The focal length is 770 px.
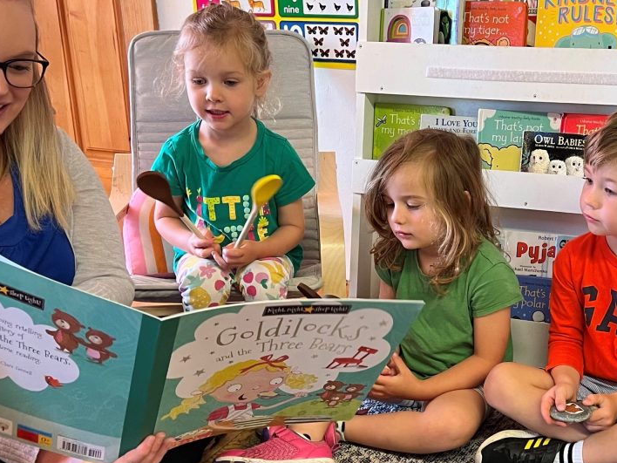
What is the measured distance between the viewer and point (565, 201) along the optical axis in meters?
2.01

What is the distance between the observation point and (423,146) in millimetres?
1670

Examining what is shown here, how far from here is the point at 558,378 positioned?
5.53 feet

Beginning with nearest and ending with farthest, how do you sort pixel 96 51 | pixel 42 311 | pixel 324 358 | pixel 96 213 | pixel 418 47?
1. pixel 42 311
2. pixel 324 358
3. pixel 96 213
4. pixel 418 47
5. pixel 96 51

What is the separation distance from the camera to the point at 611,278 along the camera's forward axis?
1701mm

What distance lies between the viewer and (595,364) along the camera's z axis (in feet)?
5.75

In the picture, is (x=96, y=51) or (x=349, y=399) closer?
(x=349, y=399)

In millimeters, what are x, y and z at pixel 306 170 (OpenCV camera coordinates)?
(-6, -151, 1920)

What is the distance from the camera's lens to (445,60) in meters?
2.01

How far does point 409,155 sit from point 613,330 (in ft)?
1.92

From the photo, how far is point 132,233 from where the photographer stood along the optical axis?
2.06 meters

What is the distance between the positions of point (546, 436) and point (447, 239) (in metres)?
0.46

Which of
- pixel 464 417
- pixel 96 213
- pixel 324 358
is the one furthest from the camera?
pixel 464 417

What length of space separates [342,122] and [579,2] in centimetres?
92

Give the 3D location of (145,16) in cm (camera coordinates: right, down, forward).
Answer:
(-59, -78, 277)

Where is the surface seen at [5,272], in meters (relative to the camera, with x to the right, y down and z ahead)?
(-0.34, 0.05, 0.84)

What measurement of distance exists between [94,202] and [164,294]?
0.60 metres

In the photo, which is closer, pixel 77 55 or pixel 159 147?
pixel 159 147

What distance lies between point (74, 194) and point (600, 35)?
1334mm

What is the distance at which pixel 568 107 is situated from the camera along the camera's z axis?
208cm

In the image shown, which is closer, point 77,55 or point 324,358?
point 324,358

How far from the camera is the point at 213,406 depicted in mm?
1101

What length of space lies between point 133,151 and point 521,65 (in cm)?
107
